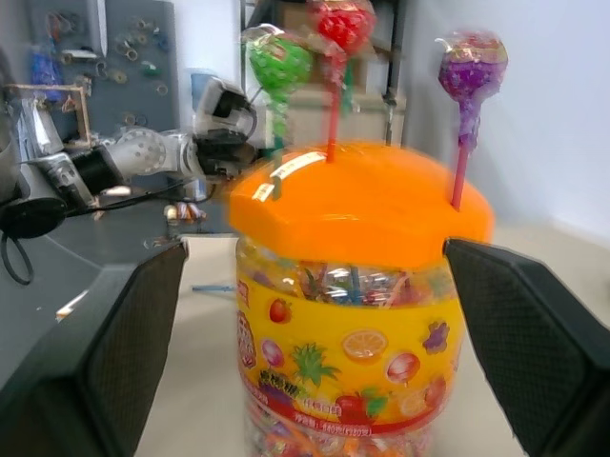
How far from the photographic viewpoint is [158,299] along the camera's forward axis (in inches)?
3.22

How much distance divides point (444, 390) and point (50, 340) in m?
0.193

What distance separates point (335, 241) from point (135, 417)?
0.101m

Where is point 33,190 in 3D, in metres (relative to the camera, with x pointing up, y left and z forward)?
(0.036, 0.255, 0.356)

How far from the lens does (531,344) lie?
0.219 feet

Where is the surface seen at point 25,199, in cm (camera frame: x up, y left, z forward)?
(2.7, 25.6, 34.7)

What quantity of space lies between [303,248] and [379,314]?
4.4cm

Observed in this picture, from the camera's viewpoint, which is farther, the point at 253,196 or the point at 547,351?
the point at 253,196

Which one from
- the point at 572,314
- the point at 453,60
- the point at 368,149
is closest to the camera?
the point at 572,314

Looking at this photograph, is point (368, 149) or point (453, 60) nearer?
point (453, 60)

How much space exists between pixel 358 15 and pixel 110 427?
0.173 m

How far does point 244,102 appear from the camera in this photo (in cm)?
45.2

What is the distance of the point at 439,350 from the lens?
7.16 inches

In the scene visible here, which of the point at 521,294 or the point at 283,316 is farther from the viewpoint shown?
the point at 283,316

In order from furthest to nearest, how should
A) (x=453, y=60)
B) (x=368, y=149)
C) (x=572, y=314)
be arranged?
(x=368, y=149) → (x=453, y=60) → (x=572, y=314)

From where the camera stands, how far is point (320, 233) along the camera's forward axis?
0.509 ft

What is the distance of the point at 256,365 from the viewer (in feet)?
0.666

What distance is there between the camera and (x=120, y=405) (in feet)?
0.212

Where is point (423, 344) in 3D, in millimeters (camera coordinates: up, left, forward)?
(-54, -57, 174)

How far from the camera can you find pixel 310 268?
6.69 inches

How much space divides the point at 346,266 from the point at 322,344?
0.130 feet

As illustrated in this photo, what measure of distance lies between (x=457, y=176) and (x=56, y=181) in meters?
0.389

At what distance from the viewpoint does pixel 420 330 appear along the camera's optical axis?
0.170 metres
